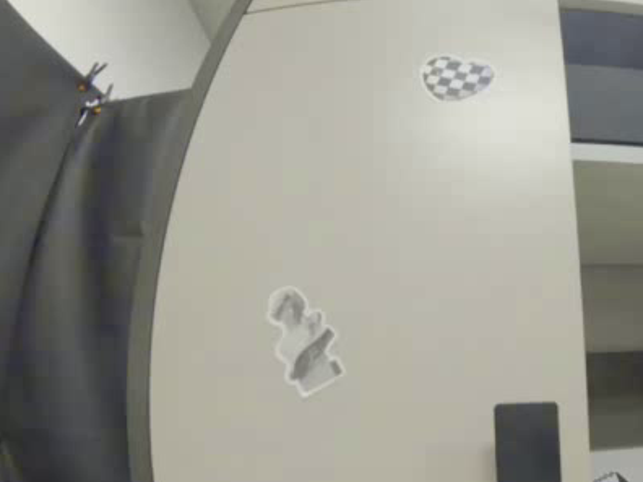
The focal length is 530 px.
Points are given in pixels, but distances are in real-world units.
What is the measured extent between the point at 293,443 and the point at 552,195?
0.211 metres

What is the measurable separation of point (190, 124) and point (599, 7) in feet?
1.083

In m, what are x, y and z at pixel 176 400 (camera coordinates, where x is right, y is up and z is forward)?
(-0.094, -0.099, 0.293)

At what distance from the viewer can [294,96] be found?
1.174 feet

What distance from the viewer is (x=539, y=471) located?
18.4 cm

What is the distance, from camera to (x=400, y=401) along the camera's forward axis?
0.818 ft

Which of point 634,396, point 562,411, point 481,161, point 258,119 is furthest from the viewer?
point 634,396

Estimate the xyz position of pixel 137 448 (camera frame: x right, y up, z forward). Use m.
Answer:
(-0.128, -0.134, 0.293)

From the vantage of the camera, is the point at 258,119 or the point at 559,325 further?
the point at 258,119

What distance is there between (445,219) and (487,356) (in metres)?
0.089

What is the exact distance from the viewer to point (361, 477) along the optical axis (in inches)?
9.48

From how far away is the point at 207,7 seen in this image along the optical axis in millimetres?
2180

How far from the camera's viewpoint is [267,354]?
28.3 cm

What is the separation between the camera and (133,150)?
115.2 cm

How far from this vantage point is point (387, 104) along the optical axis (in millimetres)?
331

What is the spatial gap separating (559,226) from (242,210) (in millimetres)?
191

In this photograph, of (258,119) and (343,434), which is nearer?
(343,434)

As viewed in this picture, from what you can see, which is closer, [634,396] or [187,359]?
[187,359]

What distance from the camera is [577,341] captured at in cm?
23.3

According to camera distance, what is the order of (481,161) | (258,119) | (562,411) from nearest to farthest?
(562,411)
(481,161)
(258,119)

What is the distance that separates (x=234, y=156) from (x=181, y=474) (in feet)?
0.736

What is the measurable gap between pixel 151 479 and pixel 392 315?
190 mm

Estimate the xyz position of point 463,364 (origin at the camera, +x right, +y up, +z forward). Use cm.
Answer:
(7.0, -7.0, 24.6)
